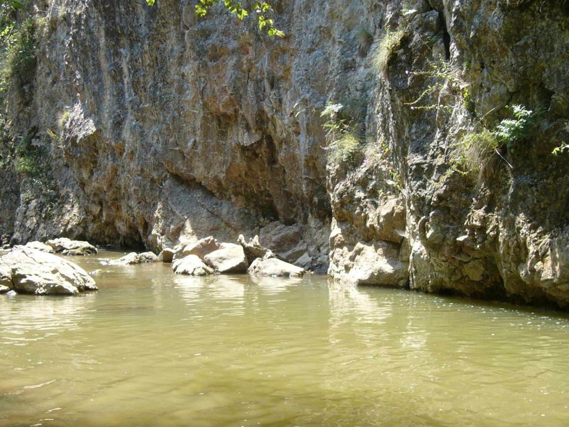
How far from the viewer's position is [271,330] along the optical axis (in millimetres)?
6634

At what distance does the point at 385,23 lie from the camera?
37.0 ft

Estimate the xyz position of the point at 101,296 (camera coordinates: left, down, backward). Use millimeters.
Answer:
(3028, 1366, -9663)

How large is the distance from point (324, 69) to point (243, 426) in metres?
11.9

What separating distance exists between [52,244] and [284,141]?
9790 mm

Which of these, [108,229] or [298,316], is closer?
[298,316]

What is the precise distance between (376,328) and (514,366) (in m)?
1.95

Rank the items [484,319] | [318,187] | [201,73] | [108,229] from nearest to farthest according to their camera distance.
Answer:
[484,319]
[318,187]
[201,73]
[108,229]

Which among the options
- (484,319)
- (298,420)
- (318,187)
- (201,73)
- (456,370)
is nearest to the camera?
(298,420)

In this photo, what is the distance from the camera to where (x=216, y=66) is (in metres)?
17.5

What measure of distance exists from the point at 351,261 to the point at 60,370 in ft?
26.0

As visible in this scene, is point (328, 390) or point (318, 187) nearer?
point (328, 390)

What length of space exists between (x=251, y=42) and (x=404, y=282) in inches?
346

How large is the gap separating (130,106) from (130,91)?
0.50m

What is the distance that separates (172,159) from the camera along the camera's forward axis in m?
19.4

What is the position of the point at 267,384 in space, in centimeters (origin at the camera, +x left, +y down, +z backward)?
(13, 129, -445)

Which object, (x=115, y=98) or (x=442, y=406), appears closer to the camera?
(x=442, y=406)

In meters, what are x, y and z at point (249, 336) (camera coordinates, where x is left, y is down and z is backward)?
(0.38, 1.30, -6.27)

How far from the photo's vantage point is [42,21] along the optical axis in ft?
82.1

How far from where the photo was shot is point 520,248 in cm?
805

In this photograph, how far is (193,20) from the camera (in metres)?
18.0

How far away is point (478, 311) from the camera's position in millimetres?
8127

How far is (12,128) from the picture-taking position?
2658 centimetres
